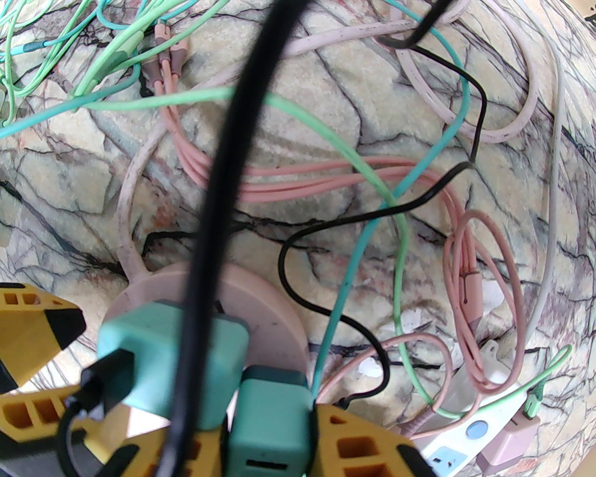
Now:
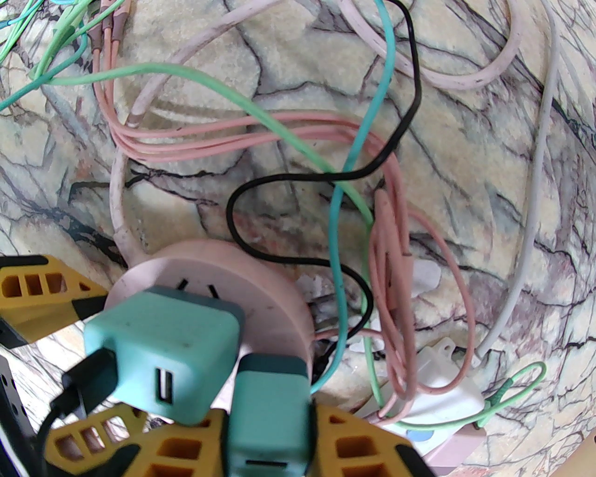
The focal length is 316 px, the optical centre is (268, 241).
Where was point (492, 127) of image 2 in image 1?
[530, 163]
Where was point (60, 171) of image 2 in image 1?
[130, 219]
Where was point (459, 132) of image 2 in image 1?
[510, 170]
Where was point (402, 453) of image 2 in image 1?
on the gripper
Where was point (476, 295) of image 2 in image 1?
[528, 303]
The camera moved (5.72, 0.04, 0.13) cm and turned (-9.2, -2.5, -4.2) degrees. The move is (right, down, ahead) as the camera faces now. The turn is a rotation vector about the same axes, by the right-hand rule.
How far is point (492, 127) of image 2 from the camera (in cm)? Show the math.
Same point in image 1: (530, 163)
Lens distortion: too large to triangulate
Depth ≈ 11.2 cm
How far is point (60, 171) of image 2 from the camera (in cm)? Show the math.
Same point in image 1: (130, 219)
Lens distortion: too large to triangulate
Depth ≈ 14.5 cm
